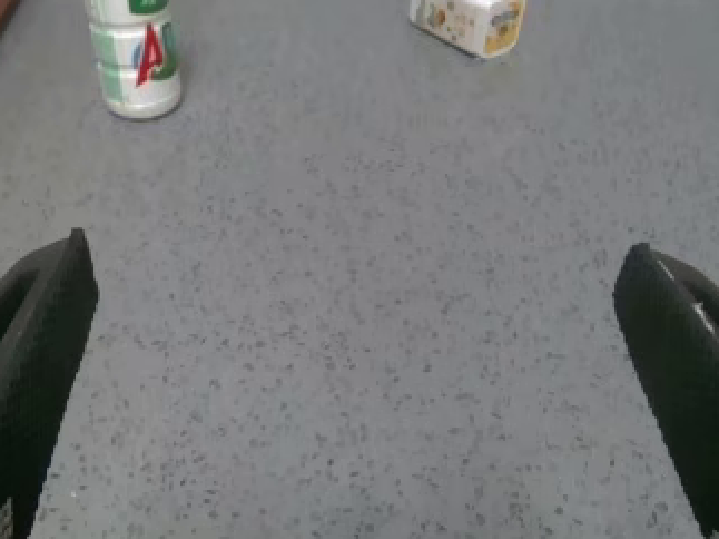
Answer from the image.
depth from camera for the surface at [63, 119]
about 45.8 centimetres
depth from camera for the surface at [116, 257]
about 36.6 centimetres
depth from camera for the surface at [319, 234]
about 38.9 centimetres
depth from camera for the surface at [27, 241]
about 37.1 centimetres
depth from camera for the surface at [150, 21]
about 42.0 centimetres
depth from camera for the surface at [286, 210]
about 40.2 centimetres
